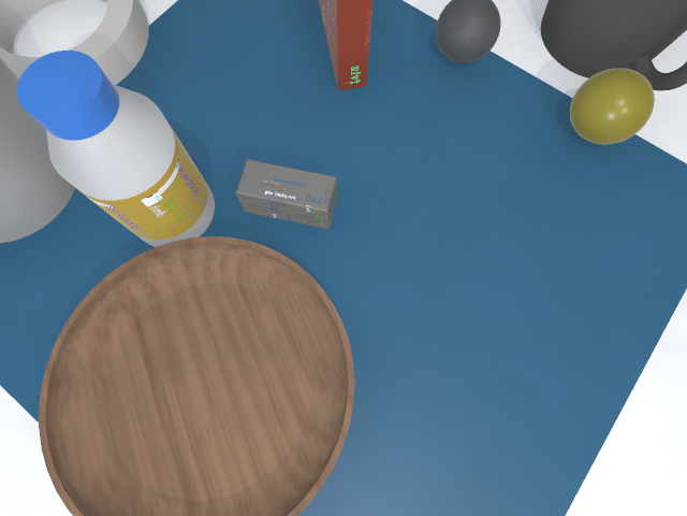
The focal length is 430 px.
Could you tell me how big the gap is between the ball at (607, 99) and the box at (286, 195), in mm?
~149 mm
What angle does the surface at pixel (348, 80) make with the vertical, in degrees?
~0 degrees
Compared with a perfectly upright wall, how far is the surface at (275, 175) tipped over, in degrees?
~90 degrees
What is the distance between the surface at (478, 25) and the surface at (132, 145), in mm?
~208 mm
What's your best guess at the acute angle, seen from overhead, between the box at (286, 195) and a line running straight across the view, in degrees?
~12 degrees
